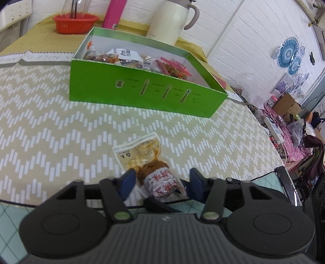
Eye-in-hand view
**Question:** From the red-and-white printed label near [160, 181], how far is the open green cardboard box near [142, 95]?
**Answer:** Straight line: 13.8 centimetres.

**Question:** From pixel [60, 86], how far is pixel [64, 245]?
**Answer:** Straight line: 24.7 centimetres.

**Question:** From pixel [291, 115], how far is pixel [133, 45]?
**Answer:** Straight line: 148.0 centimetres.

**Question:** From pixel [262, 132], how far is pixel [194, 148]?
**Answer:** Straight line: 34.1 centimetres.

**Question:** The red-and-white printed label near [160, 181]: more than 21 centimetres from the lens or not? True or false?
**Answer:** false

